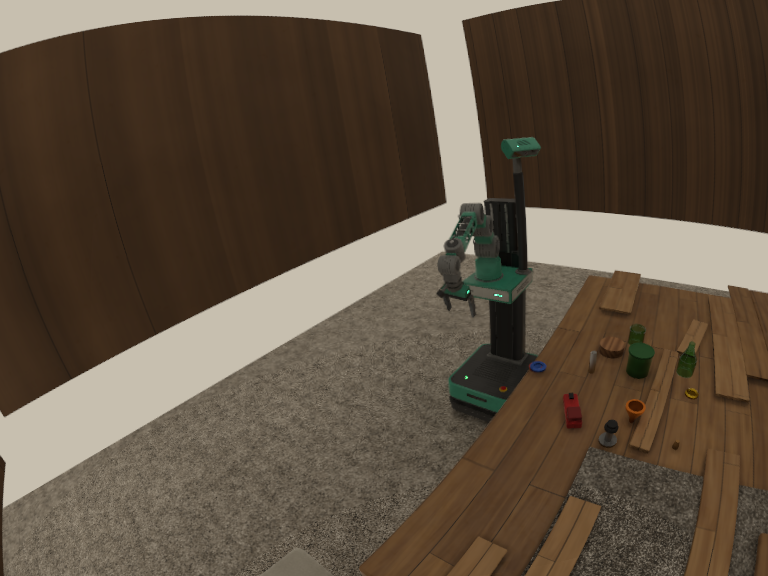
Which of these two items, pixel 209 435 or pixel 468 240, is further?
pixel 209 435

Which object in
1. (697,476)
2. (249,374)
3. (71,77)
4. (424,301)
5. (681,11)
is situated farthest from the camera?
(424,301)

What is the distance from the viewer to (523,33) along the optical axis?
2.52m

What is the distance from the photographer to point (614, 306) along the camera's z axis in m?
1.68

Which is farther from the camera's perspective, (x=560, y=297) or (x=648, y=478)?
(x=560, y=297)

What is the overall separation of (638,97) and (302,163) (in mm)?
2635

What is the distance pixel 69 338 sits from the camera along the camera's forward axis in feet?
4.95

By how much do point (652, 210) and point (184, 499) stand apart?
3975mm

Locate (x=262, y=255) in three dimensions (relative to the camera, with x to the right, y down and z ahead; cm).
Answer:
(-81.1, -21.7, 239.8)

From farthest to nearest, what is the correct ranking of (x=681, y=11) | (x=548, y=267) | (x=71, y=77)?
1. (x=548, y=267)
2. (x=681, y=11)
3. (x=71, y=77)

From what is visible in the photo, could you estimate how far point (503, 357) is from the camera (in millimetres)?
2319

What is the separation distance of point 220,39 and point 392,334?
276.5 centimetres

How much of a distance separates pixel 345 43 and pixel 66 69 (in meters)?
2.09

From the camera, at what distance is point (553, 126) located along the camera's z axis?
9.001 feet

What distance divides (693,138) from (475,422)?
2.66 metres

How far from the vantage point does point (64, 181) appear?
1.38 m

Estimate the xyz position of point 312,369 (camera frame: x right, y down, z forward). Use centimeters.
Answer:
(-60.2, 68.6, 305.6)

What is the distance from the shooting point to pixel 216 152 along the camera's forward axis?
79.67 inches

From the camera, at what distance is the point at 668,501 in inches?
27.66

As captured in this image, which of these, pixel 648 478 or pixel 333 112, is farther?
pixel 333 112

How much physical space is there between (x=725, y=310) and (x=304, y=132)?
9.455 feet

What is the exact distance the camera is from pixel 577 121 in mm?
2584

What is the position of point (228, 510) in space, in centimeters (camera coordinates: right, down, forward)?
(-89.6, 128.2, 175.8)
